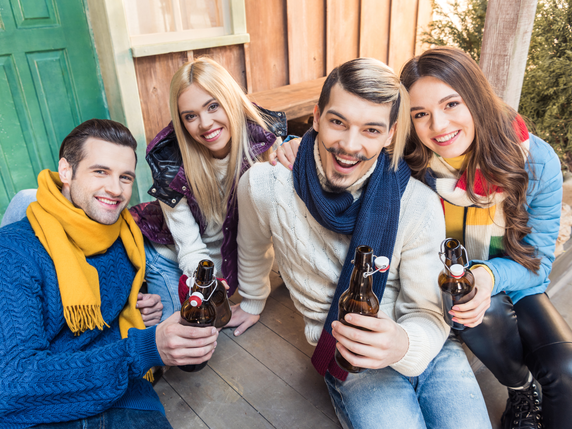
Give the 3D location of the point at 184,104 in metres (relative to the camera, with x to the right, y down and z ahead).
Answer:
(-0.48, -0.52, 2.02)

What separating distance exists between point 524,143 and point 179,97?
152 centimetres

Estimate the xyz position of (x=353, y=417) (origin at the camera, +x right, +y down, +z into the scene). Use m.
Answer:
(0.24, 0.73, 1.53)

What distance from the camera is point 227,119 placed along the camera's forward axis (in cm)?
208

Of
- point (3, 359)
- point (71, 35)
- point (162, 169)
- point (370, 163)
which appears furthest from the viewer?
point (71, 35)

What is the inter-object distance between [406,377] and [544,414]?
1.74 ft

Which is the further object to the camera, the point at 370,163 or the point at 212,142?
the point at 212,142

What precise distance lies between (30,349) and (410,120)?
1.54 m

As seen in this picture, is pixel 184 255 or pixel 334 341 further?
pixel 184 255

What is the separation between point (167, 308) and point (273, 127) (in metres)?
1.08

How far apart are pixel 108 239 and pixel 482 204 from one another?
1487mm

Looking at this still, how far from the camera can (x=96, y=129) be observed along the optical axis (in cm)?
167

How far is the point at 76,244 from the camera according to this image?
1.59 m

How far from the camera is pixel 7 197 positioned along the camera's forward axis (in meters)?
2.80

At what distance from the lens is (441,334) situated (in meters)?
1.55

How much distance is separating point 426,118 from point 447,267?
0.57 meters

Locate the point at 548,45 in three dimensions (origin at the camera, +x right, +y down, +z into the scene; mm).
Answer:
(1824, -1174, 2976)

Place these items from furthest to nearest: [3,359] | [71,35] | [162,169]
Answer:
1. [71,35]
2. [162,169]
3. [3,359]

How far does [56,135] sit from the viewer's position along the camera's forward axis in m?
2.89

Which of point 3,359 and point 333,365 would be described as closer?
point 3,359

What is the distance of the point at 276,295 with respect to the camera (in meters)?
2.45

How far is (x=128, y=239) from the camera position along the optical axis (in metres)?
1.84

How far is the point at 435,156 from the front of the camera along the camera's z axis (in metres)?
1.72
